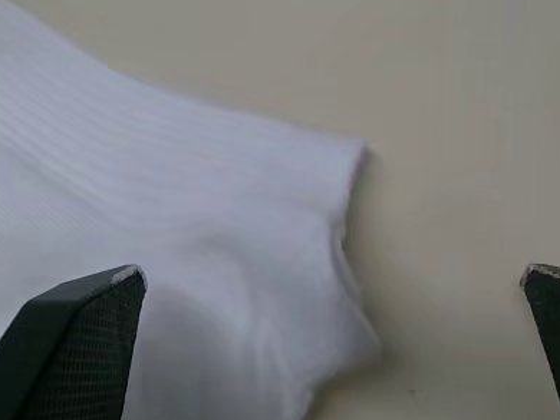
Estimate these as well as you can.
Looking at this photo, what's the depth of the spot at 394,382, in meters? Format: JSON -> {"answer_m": 0.11}
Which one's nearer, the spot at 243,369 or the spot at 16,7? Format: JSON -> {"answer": "spot at 243,369"}
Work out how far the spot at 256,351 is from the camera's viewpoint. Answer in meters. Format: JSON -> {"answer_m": 0.10}
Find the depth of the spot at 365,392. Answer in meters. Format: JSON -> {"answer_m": 0.11}
